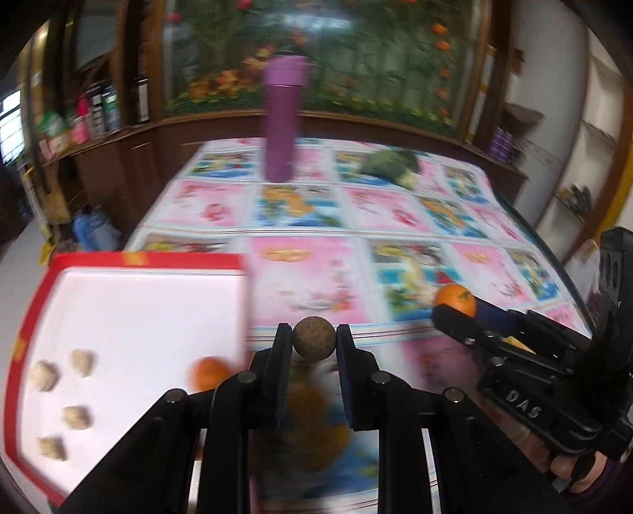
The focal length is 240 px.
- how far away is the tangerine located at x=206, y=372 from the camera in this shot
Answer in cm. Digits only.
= 14.1
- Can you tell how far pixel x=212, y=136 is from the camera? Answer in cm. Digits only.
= 108.3
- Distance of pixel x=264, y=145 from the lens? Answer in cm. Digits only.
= 37.1
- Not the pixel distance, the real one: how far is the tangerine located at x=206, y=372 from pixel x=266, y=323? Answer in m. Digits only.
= 0.082
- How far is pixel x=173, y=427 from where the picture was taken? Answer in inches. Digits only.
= 2.0
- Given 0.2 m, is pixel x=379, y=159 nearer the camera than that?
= No.
